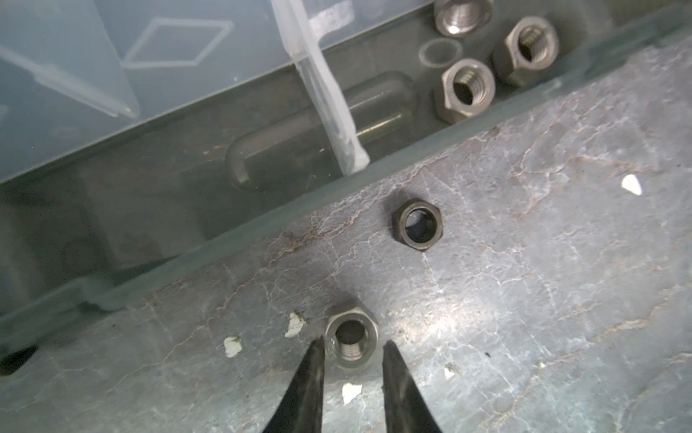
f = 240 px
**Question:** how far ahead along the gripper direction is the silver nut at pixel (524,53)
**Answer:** Around 0.077m to go.

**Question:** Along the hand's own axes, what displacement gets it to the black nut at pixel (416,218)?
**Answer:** Move 0.032m right, 0.032m up and 0.044m forward.

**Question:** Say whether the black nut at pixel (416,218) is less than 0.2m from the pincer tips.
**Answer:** yes

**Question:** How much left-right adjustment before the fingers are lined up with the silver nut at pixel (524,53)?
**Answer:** Should be 0.086m right.

